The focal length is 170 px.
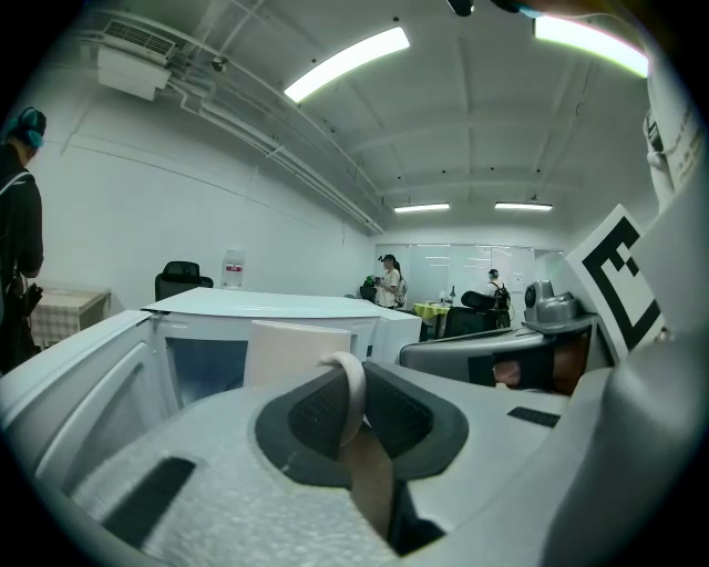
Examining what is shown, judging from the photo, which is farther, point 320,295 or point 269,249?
point 320,295

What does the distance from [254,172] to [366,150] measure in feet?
7.12

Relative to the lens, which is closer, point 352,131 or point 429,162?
point 352,131

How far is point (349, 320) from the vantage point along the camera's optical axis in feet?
0.88

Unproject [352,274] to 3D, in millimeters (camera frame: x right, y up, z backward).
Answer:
(-59, 185, -4402)

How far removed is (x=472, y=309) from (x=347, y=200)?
291.5 cm

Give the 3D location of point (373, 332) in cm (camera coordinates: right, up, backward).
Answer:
(3.5, -9.5, -29.9)

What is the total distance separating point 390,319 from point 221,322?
0.830 ft

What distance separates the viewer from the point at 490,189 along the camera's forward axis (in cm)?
313.1

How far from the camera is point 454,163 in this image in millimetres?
2727

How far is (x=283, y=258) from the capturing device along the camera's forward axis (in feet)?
8.59

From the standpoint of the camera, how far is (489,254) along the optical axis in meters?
3.52

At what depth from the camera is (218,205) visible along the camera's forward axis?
1.69 m

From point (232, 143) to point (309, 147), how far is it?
131.4 cm

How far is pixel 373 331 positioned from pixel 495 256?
4742 millimetres

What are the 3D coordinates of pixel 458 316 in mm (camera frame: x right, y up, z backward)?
(836, -286, -1221)

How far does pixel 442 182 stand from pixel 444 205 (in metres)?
0.68

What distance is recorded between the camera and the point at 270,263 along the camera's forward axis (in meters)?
2.43

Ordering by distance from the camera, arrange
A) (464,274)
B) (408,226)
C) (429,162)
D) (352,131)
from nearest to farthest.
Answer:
(352,131)
(429,162)
(464,274)
(408,226)

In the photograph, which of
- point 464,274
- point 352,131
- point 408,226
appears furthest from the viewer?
point 408,226

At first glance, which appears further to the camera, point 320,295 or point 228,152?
point 320,295

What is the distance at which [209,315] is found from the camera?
0.16m

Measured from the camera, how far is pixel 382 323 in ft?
0.96
